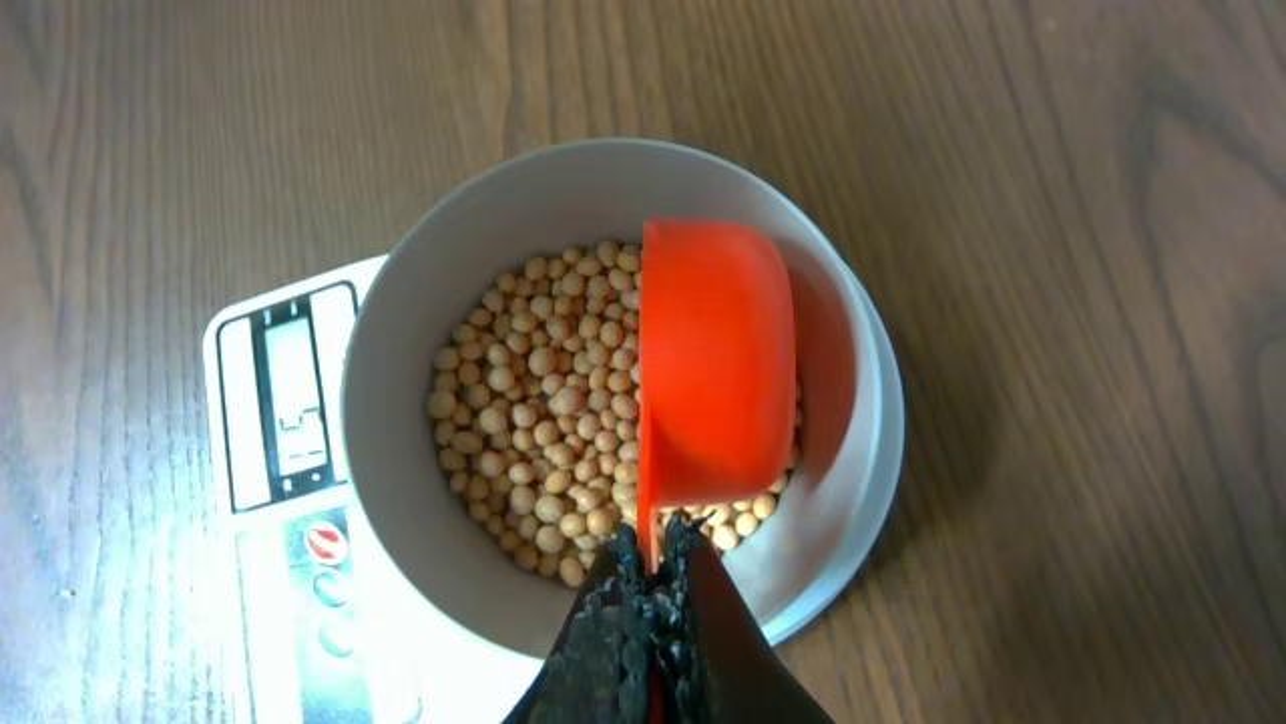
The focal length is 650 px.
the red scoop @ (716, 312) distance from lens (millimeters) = 123
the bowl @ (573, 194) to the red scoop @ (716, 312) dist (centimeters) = 6.6
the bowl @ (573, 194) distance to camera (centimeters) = 17.0
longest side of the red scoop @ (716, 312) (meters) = 0.058
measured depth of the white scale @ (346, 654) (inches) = 7.7
